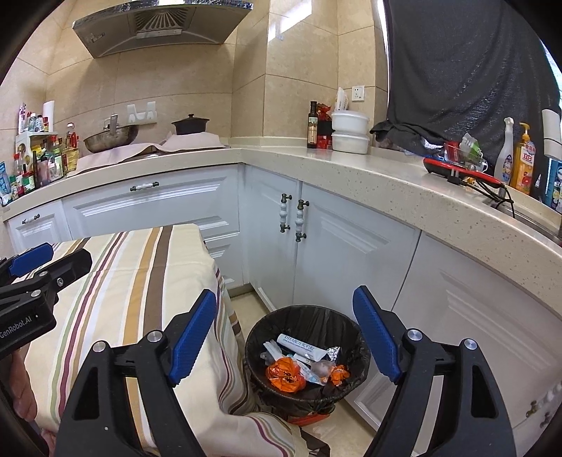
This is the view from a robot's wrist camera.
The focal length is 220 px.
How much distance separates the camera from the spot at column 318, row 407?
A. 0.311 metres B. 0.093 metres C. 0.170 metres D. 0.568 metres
A.

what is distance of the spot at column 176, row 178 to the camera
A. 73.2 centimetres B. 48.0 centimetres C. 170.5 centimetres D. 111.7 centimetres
A.

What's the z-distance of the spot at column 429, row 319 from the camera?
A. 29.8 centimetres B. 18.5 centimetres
A.

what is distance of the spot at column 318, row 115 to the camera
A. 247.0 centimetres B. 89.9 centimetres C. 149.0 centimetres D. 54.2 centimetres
B.

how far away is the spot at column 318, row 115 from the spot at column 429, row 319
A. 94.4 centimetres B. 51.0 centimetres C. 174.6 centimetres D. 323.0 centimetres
A.

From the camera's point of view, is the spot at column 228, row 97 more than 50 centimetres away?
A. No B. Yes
B.

